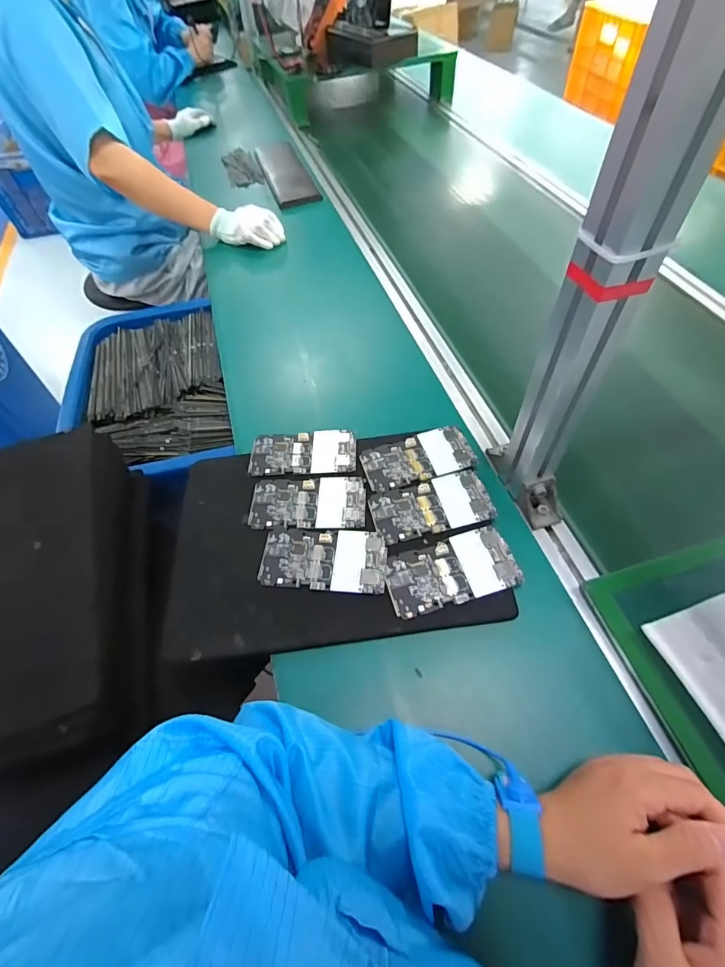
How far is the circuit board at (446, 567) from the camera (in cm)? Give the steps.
Edges: (388, 592), (512, 553)
Actual span ≈ 13.0 cm
Apparent span = √((512 − 388)² + (592 − 553)²) = 130 px
Focal length ≈ 430 px
Distance from the camera = focal length × actual span / apparent span = 430 × 13.0 / 130 = 43.0 cm
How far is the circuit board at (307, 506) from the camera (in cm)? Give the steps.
Edges: (250, 505), (366, 502)
Actual span ≈ 13.3 cm
Apparent span = √((366 − 250)² + (505 − 502)²) = 116 px
Distance from the camera = focal length × actual span / apparent span = 430 × 13.3 / 116 = 49.3 cm
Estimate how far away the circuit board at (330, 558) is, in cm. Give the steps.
Edges: (262, 555), (387, 564)
Actual span ≈ 13.1 cm
Apparent span = √((387 − 262)² + (564 − 555)²) = 125 px
Distance from the camera = focal length × actual span / apparent span = 430 × 13.1 / 125 = 45.1 cm
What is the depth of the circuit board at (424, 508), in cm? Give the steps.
Edges: (372, 522), (488, 493)
Actual span ≈ 13.2 cm
Apparent span = √((488 − 372)² + (522 − 493)²) = 120 px
Distance from the camera = focal length × actual span / apparent span = 430 × 13.2 / 120 = 47.3 cm
